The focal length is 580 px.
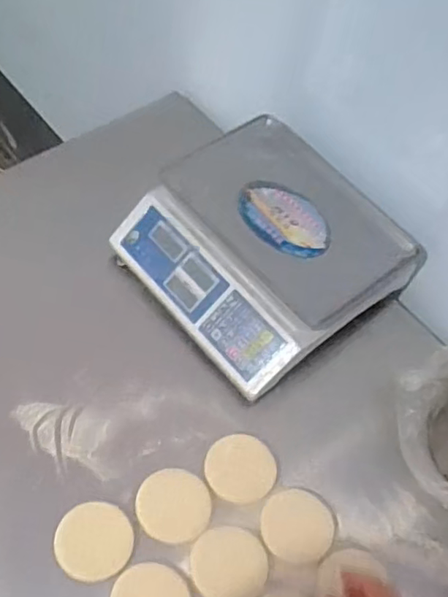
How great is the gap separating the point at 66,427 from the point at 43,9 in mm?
1597

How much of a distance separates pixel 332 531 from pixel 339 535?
0.016 metres

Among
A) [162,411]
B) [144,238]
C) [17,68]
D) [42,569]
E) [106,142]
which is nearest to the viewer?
[42,569]

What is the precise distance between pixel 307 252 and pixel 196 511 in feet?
1.307

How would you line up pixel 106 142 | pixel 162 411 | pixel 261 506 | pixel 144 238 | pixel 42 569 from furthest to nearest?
pixel 106 142
pixel 144 238
pixel 162 411
pixel 261 506
pixel 42 569

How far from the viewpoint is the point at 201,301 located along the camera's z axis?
840 millimetres

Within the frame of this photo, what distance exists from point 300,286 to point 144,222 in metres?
0.252

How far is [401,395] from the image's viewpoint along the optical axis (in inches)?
32.81

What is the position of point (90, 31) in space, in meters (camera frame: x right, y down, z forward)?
(-0.413, -0.794, 1.885)

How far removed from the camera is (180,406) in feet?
2.644

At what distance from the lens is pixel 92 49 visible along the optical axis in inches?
74.70

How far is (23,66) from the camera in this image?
6.547ft

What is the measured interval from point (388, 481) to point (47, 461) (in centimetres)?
46.3

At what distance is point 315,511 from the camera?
71.8 centimetres

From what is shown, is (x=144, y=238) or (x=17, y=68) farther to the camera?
(x=17, y=68)

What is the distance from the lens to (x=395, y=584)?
2.294 ft

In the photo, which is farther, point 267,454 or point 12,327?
point 12,327

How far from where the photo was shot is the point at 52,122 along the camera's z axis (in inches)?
79.19

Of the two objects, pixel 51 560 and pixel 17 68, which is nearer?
pixel 51 560

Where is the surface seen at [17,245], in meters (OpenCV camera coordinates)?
(-0.360, -0.089, 0.996)

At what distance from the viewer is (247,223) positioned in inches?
34.67

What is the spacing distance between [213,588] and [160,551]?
0.079 m

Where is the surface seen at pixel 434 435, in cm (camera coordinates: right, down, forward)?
(29.0, 19.4, 81.4)
